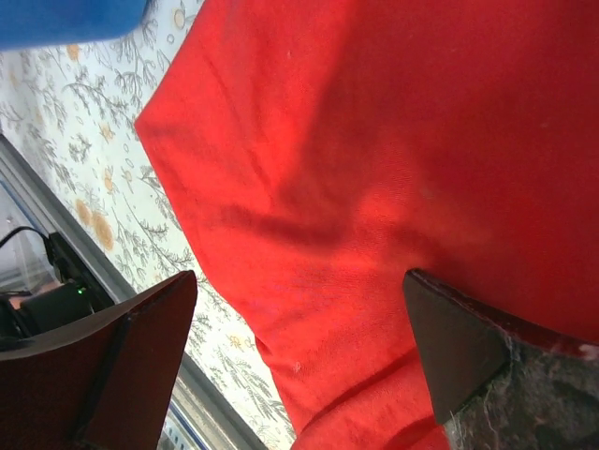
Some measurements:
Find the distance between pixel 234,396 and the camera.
291 millimeters
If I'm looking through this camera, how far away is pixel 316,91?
145 millimeters
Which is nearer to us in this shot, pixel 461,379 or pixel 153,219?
pixel 461,379
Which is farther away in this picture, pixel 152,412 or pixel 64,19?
pixel 64,19
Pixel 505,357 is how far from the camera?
76 millimeters
